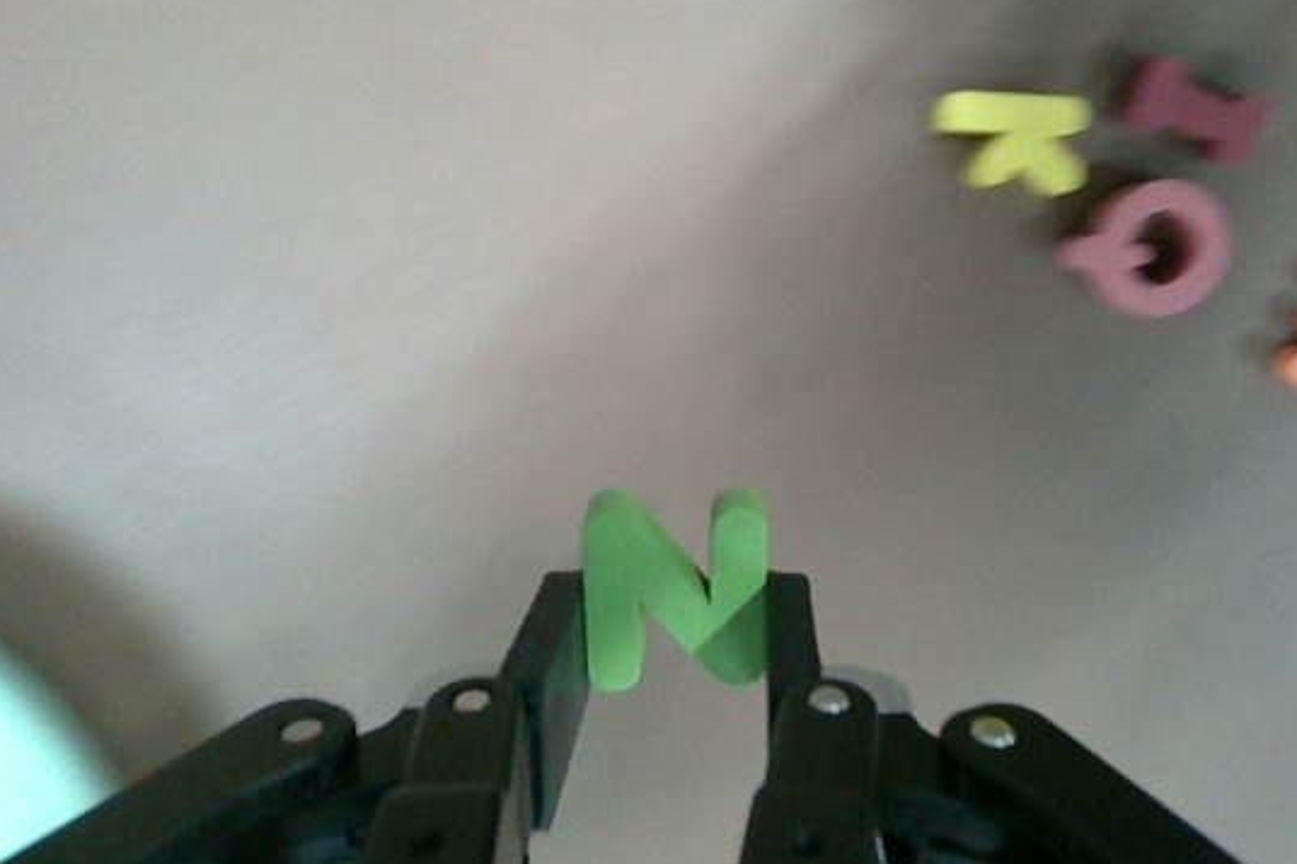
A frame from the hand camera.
Give me the width of the pink letter near (1114, 257), please. 3.5 cm
